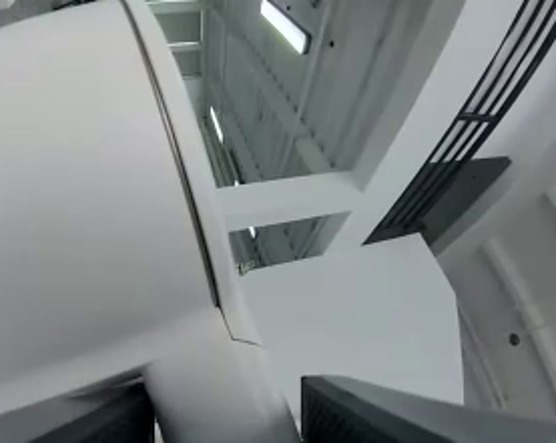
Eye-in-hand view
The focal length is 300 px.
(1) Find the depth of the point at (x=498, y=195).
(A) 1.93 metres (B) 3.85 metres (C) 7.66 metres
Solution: (B) 3.85 metres
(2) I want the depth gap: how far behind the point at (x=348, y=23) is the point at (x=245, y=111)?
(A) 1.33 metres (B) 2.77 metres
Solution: (B) 2.77 metres
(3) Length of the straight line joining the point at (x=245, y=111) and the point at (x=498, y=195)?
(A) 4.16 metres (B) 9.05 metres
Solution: (A) 4.16 metres
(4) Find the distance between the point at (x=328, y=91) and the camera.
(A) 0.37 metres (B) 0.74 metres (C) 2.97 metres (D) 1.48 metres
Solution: (C) 2.97 metres
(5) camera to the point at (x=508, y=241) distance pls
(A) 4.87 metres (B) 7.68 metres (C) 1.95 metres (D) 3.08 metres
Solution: (A) 4.87 metres
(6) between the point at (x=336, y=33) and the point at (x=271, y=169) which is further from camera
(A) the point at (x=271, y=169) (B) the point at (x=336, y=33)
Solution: (A) the point at (x=271, y=169)
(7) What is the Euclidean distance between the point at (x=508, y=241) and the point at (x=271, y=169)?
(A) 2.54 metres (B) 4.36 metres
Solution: (B) 4.36 metres
